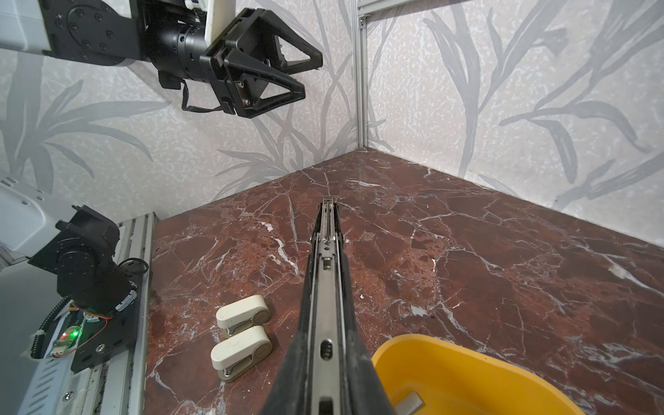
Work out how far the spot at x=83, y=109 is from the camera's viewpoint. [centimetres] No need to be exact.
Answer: about 51 centimetres
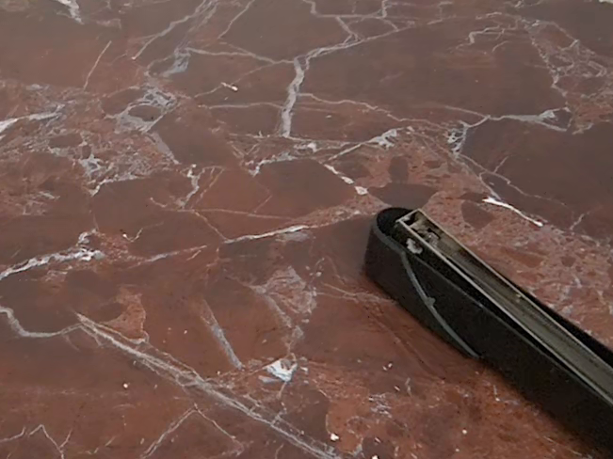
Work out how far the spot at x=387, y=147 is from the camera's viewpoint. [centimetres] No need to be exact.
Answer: about 40 centimetres
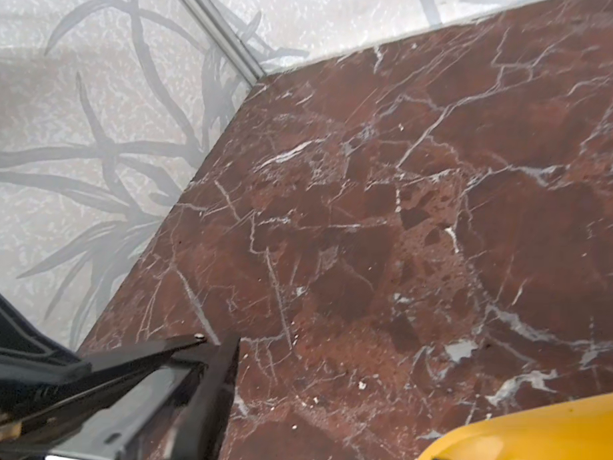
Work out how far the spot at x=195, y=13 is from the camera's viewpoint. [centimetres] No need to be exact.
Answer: about 80 centimetres
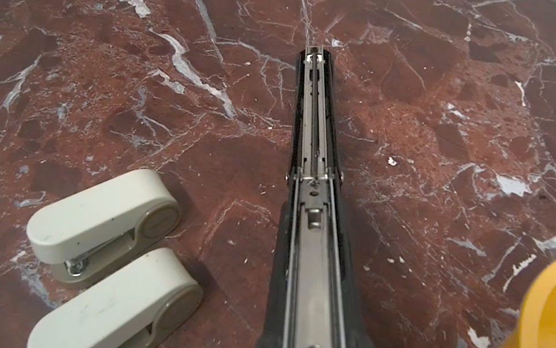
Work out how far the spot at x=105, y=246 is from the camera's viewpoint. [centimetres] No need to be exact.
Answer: about 22 centimetres
